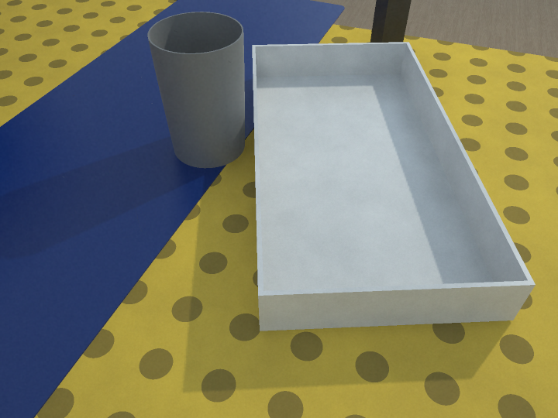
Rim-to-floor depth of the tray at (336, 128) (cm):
3.2
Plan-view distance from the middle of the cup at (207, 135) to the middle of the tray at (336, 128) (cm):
11.7
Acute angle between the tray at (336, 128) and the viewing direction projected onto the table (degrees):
3
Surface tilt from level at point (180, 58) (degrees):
89
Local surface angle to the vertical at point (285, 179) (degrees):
90
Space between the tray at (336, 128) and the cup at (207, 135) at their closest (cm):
0.7
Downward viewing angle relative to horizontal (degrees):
45
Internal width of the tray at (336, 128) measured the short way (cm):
14.3
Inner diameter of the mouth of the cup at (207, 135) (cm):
6.3
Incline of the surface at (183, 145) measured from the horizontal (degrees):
87
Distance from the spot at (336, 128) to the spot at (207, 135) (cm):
11.8
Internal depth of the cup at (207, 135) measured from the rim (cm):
9.2
